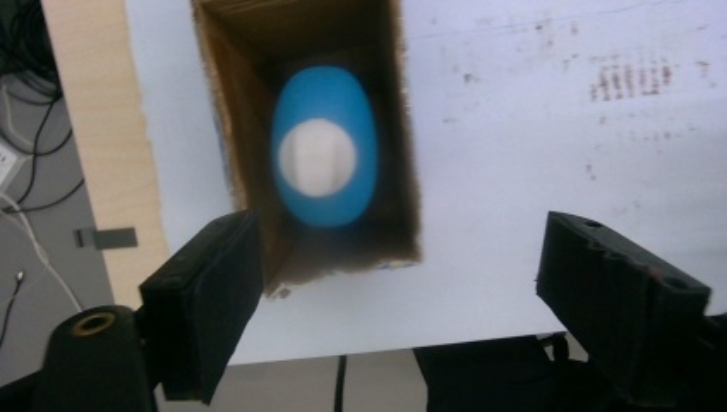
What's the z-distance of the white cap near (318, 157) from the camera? 15.3 cm
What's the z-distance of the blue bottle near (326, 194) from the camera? 15.8 cm
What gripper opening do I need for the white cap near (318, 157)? 3.2 cm
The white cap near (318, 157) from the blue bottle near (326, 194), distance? 1.7 cm
